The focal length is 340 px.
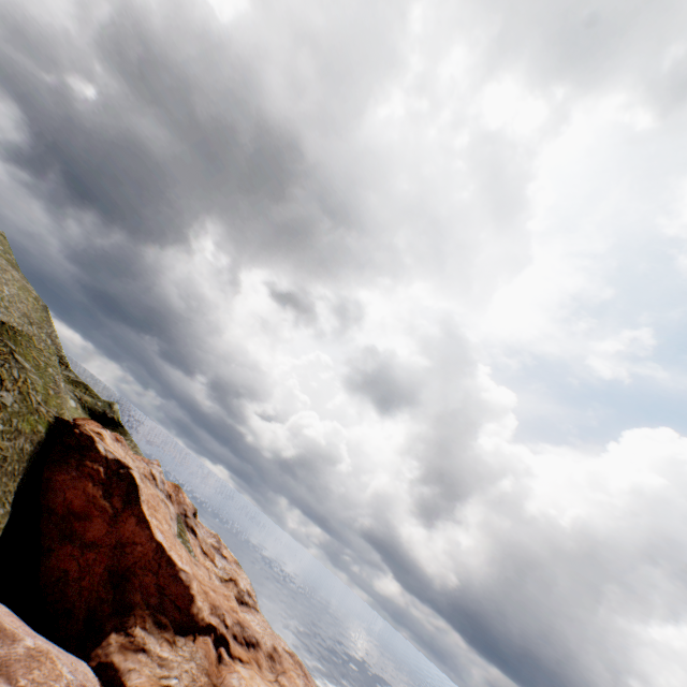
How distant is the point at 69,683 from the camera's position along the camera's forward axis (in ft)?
59.0

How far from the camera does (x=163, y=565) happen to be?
32.2 m

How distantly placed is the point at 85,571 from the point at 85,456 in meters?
10.4

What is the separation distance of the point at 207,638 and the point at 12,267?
78.2 m

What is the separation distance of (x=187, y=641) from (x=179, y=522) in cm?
1728

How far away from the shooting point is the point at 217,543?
170 ft

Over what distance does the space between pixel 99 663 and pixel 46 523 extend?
11.9m

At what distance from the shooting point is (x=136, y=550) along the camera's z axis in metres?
31.1

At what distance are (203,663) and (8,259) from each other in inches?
3335

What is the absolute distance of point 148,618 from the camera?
29.9 meters

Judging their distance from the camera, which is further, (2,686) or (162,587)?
(162,587)

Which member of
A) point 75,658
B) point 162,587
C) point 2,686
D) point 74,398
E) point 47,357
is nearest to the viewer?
point 2,686

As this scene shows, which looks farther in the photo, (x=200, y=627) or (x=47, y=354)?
(x=47, y=354)

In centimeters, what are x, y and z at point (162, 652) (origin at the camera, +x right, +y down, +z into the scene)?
(-1523, 2598, 2892)

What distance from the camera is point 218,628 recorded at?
3456cm

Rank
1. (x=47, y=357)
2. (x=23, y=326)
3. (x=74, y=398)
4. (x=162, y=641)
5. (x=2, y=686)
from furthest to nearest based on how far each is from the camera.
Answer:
(x=23, y=326), (x=74, y=398), (x=47, y=357), (x=162, y=641), (x=2, y=686)

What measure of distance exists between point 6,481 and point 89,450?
6.73 metres

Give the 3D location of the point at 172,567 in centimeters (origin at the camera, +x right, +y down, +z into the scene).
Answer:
(-1637, 2140, 3284)

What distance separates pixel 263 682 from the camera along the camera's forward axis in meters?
35.3

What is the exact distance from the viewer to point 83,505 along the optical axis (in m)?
31.3

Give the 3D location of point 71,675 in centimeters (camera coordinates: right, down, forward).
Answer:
(-1458, 1780, 1841)

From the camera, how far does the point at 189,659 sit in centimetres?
3022

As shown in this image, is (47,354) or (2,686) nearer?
(2,686)
